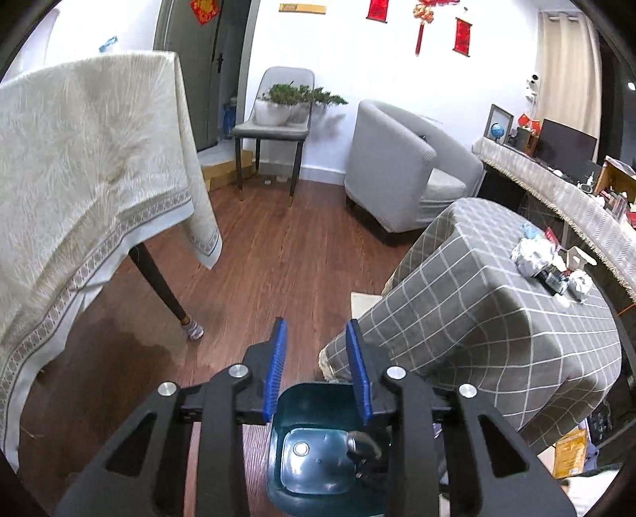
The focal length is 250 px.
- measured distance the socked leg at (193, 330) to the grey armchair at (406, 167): 1.01 m.
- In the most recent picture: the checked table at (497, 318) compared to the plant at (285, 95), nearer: The checked table.
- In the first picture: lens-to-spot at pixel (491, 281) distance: 0.23 m.
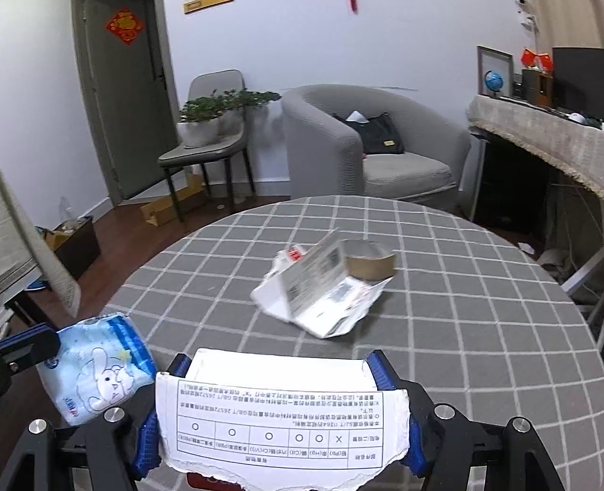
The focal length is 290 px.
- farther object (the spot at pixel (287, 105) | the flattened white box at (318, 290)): The spot at pixel (287, 105).
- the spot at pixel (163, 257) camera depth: 0.31 m.
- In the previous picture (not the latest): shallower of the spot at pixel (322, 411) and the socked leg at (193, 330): The spot at pixel (322, 411).
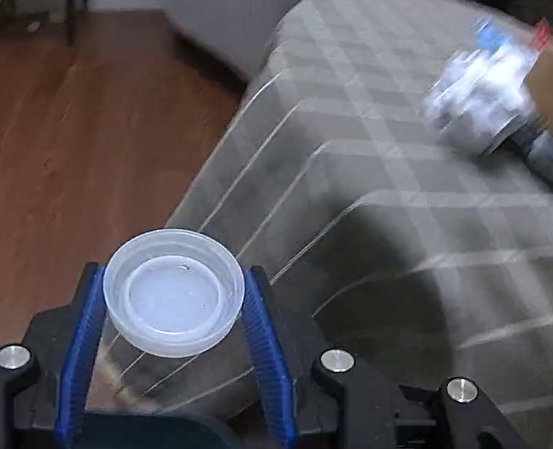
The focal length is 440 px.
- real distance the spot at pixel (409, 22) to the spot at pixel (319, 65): 0.16 m.
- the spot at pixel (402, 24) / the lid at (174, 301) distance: 0.32 m.
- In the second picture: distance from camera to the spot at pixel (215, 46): 1.35 m.
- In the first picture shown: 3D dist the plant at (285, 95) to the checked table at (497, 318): 1.28 m.
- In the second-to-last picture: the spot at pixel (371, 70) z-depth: 1.33 m.
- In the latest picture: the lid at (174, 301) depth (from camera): 0.12 m.
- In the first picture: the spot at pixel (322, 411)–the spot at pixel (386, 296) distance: 0.28 m.
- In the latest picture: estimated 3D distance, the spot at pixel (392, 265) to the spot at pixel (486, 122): 0.08 m.
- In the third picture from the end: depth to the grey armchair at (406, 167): 0.94 m.
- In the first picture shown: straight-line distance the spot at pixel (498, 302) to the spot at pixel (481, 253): 0.07 m.
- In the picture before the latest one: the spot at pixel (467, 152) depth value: 1.05 m.
